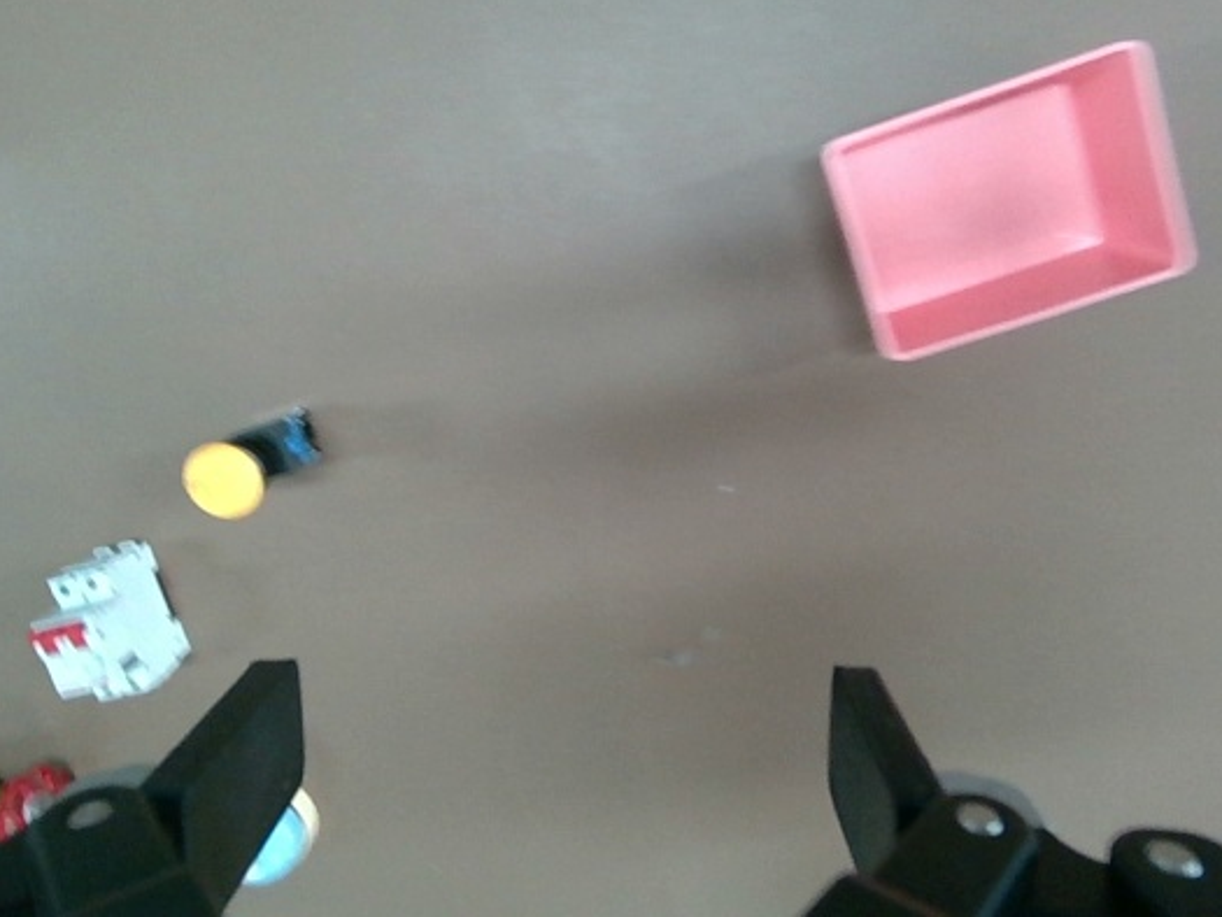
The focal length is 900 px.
Please report the distance between the lens and the pink bin at (x=1009, y=205). I need it in mm. 473 millimetres.
Tell me if the yellow button at (x=222, y=475) is wider than 20 millimetres. Yes or no? Yes.
how far is it the yellow button at (x=222, y=475) to the pink bin at (x=1009, y=205)
I need it in mm. 427 millimetres.
How far back from the lens is the yellow button at (x=222, y=475) in mm? 448 millimetres.
